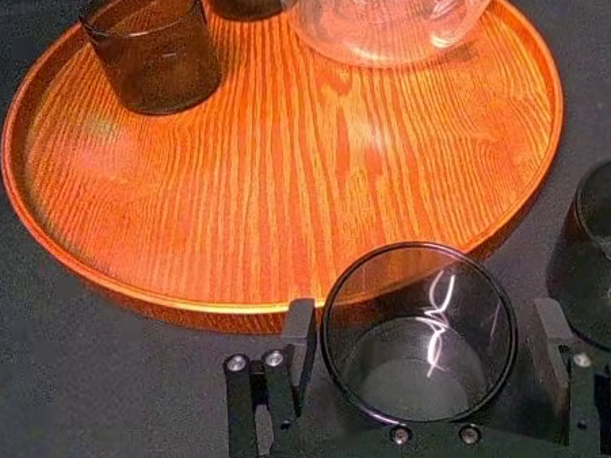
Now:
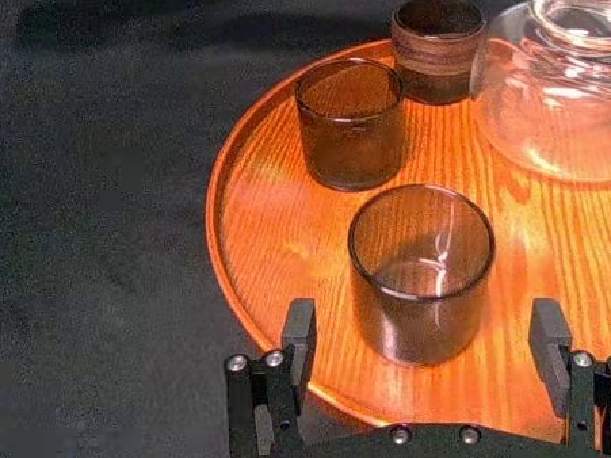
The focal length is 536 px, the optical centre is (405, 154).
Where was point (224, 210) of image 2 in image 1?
[27, 157]
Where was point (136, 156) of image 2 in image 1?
out of view
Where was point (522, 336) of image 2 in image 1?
[349, 209]
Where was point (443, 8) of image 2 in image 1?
out of view
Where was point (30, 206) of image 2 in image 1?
out of view
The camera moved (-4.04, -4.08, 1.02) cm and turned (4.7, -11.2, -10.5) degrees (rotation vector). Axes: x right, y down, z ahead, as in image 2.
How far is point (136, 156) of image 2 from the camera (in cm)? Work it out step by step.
Match in image 1: out of view, so can't triangulate
Estimated depth ≈ 37.1 cm
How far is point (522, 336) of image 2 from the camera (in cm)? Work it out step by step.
Match in image 1: (349, 209)
Lens distortion: small
Corrected for the turn = (349, 209) rotated by (-4.7, 11.2, 10.5) degrees = (440, 252)
Disparity in y = 252 - 336 = -84 px
Pixels from centre = 252 - 154 = 98 px
Depth = (focal length · move down - pixels from centre · move ahead) / disparity = (536 · (-4.08) - 98 · 1.02) / (-84) = (-2186.88 - 99.96) / (-84) = -2286.84 / (-84) = 27.2 cm
